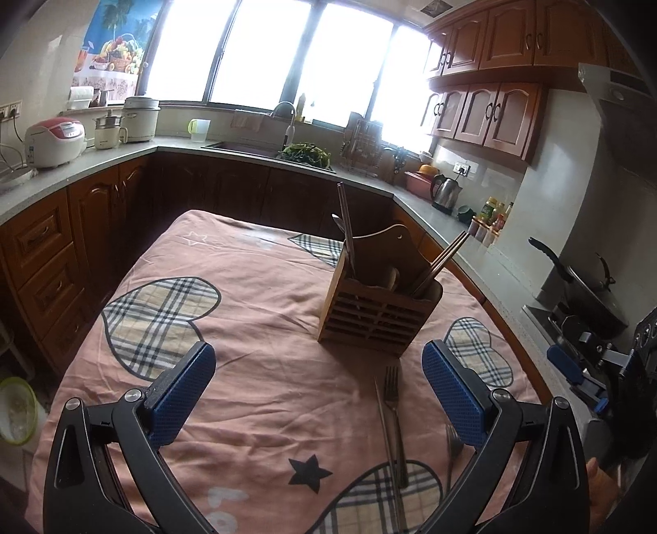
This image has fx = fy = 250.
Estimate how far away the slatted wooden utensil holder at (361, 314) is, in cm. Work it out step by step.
Actual size: about 18.9 cm
Edge pixels: (368, 348), (404, 226)
Apparent size = sqrt((404 - 368)^2 + (348 - 226)^2) = 127 px
Distance from the camera = focal length * actual size / apparent size = 250 * 18.9 / 127 = 37.2 cm
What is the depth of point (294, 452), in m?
0.213
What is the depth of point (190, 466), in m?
0.164
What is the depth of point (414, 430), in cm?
26.4
